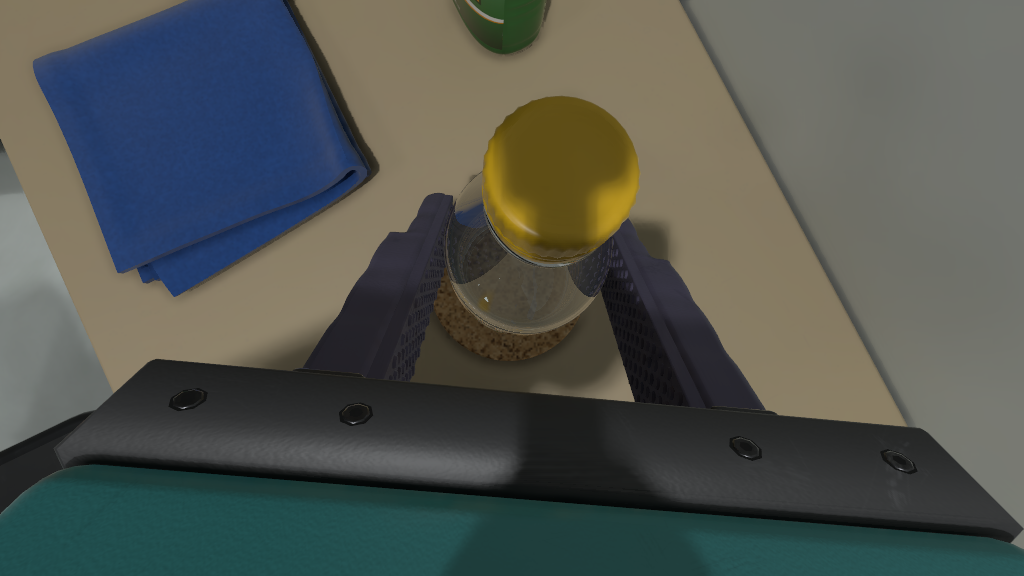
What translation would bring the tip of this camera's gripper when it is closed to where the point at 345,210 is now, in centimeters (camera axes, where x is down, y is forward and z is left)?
(-2.5, 10.7, 11.2)

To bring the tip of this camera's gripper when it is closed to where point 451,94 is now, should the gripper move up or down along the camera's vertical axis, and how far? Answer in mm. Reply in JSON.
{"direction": "up", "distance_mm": 103}

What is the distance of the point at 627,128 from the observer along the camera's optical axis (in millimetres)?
327

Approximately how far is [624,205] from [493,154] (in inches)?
1.05

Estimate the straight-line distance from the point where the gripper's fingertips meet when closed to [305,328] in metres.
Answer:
0.174

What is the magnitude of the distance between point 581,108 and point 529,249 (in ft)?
0.095

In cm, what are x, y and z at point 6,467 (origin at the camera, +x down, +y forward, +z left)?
(28.7, 78.3, 80.8)

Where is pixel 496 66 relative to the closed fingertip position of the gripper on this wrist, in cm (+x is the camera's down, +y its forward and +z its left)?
(-12.3, 11.9, 1.6)

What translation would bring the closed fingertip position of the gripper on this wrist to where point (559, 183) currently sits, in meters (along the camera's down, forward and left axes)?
(0.005, -0.114, -0.004)

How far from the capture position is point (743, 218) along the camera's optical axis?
0.326 metres

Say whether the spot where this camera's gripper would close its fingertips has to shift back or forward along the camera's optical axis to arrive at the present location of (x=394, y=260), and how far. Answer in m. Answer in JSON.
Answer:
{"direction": "back", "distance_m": 0.066}

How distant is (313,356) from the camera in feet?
0.326

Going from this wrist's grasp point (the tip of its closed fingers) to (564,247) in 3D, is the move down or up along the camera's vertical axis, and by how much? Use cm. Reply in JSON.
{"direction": "down", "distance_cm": 1.7}

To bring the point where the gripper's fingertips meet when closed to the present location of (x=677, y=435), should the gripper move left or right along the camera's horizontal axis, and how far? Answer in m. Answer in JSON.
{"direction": "right", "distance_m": 0.020}

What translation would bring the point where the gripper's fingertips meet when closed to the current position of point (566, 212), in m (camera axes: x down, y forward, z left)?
(0.010, -0.114, -0.005)

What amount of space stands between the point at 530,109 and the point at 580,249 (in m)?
0.028

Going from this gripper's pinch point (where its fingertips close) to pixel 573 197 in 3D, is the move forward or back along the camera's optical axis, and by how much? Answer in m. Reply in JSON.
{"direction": "back", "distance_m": 0.114}

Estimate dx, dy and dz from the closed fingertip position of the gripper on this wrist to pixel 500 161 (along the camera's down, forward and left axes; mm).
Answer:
(1, -114, 8)

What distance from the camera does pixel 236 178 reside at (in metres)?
0.292

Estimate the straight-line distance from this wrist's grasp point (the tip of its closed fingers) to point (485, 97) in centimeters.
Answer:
15.7
